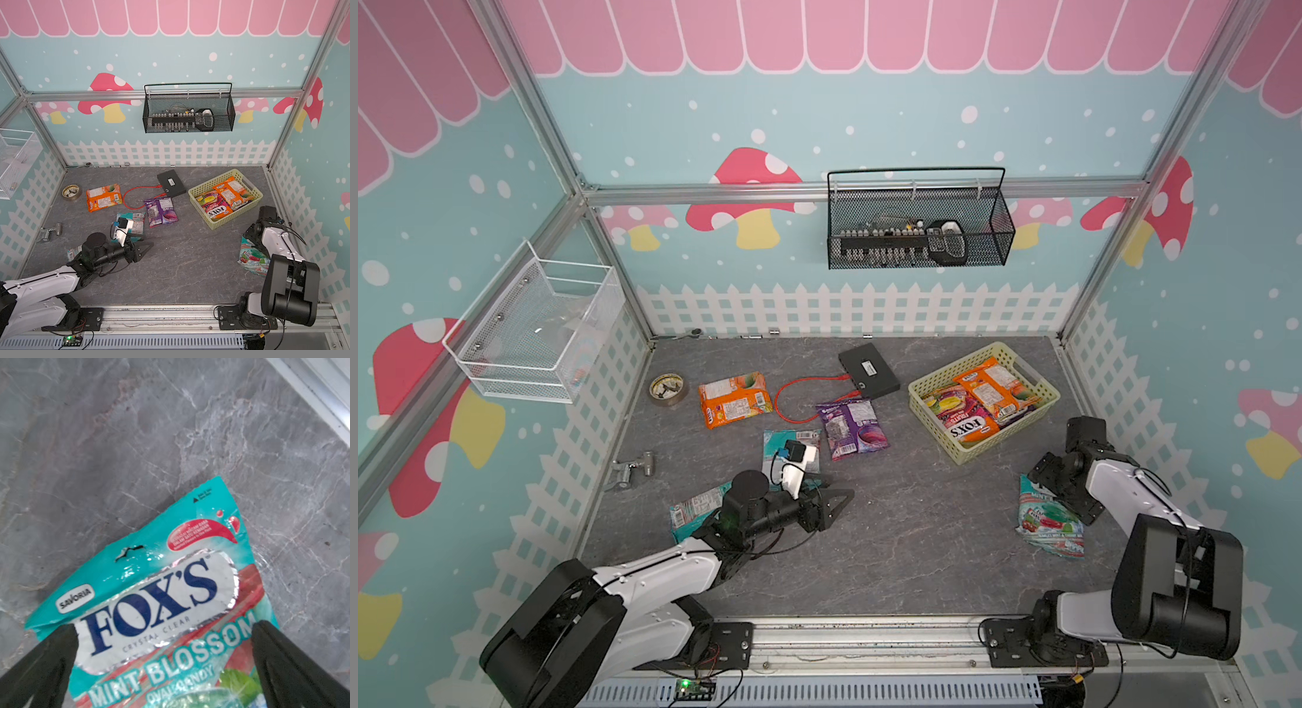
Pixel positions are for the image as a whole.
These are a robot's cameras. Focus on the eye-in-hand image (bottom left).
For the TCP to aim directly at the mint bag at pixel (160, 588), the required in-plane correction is 2 mm left and 15 mm up.
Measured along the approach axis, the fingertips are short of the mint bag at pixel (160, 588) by 17 mm.
